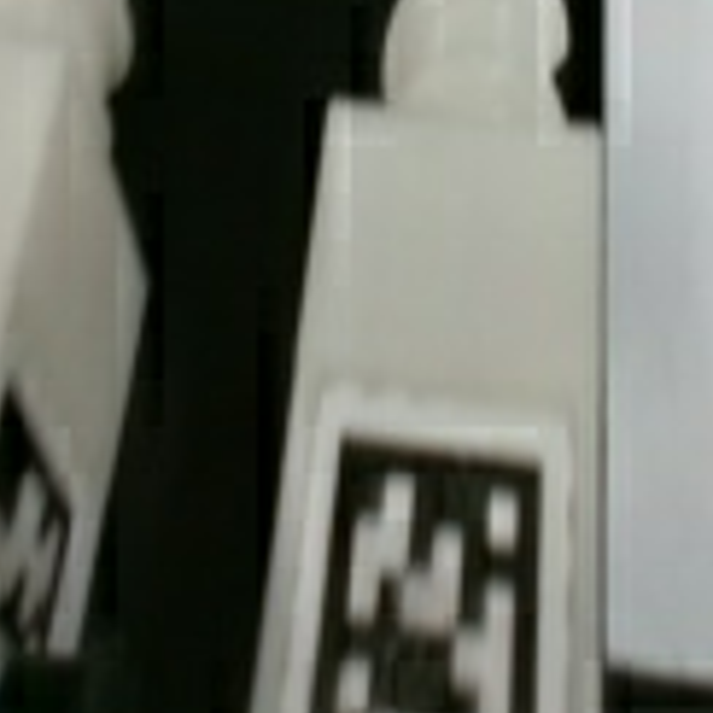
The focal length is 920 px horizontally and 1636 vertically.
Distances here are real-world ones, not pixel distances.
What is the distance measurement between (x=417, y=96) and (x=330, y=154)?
0.014 metres

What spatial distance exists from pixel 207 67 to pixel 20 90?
41 millimetres

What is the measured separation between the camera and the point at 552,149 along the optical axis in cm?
9.7

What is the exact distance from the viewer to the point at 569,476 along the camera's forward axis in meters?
0.086

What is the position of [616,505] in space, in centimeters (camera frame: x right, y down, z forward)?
(3.3, 1.1, 11.6)

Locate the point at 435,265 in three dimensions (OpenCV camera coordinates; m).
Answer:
(0.008, -0.005, 0.094)

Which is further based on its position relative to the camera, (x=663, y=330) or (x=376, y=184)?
(x=663, y=330)

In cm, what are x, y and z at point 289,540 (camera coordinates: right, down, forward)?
(-0.6, 0.9, 8.7)

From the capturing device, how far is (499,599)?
8.3 centimetres

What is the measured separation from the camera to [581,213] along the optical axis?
0.309 feet

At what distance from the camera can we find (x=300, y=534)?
0.087 m

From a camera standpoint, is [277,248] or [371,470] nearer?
[371,470]

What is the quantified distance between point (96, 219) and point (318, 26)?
0.043 m

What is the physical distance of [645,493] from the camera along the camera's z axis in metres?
0.115

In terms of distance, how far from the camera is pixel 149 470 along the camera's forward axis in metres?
0.125

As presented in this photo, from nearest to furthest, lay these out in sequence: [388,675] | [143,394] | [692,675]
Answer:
1. [388,675]
2. [692,675]
3. [143,394]

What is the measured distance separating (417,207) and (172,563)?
4.5cm

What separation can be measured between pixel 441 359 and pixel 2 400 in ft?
0.147

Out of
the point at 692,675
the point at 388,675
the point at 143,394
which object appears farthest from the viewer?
the point at 143,394

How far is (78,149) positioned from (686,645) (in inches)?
3.10

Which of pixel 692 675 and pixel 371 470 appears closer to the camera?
pixel 371 470

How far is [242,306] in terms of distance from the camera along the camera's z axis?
13.1 centimetres

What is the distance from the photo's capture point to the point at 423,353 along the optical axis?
0.300 feet
